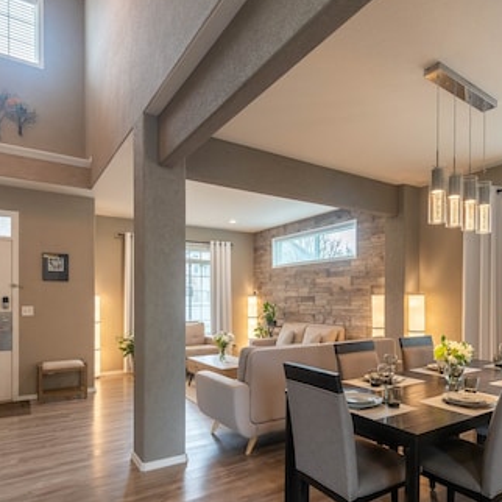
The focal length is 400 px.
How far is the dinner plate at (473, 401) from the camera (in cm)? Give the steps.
Endpoints: (441, 399), (496, 400)
Actual span ≈ 30.3 cm
Apparent span = √((496 − 441)² + (400 − 399)²) = 55 px
Depth = focal length × actual span / apparent span = 400 × 30.3 / 55 = 220.4 cm
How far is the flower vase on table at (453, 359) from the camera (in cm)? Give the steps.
Endpoints: (453, 340), (453, 390)
Actual span ≈ 31.2 cm
Apparent span = 390 − 340 = 50 px
Depth = focal length × actual span / apparent span = 400 × 31.2 / 50 = 249.6 cm
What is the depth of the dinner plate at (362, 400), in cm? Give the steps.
Endpoints: (345, 399), (381, 399)
Actual span ≈ 19.7 cm
Apparent span = 381 − 345 = 36 px
Depth = focal length × actual span / apparent span = 400 × 19.7 / 36 = 218.9 cm
